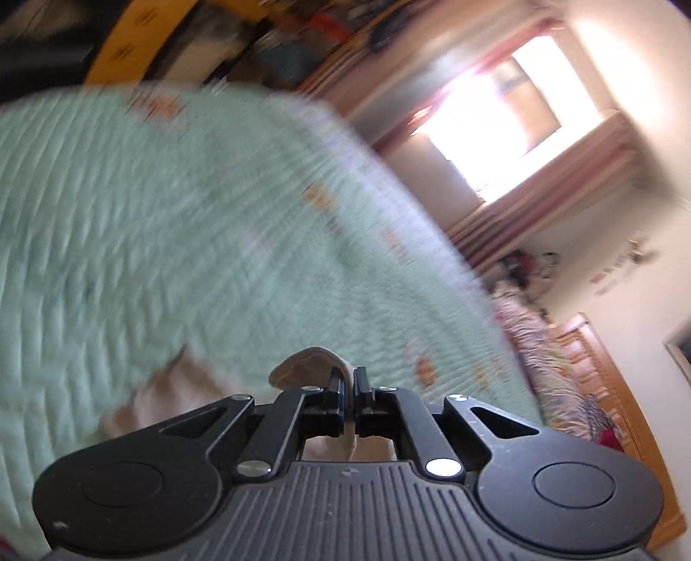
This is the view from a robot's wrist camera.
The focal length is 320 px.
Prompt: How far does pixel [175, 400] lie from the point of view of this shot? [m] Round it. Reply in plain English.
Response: Close to 0.17m.

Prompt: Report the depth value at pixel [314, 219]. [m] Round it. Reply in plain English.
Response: About 0.51m.

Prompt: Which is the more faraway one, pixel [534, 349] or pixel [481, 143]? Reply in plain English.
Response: Pixel [481, 143], it's more distant.

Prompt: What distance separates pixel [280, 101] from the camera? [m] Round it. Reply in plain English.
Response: That's 0.81m.

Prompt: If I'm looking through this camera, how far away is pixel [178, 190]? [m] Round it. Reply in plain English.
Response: It's about 0.29m away.

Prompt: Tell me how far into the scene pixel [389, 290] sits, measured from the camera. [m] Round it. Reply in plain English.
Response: 0.59m from the camera.

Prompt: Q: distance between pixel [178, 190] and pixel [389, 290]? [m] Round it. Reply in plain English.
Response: Close to 0.41m.

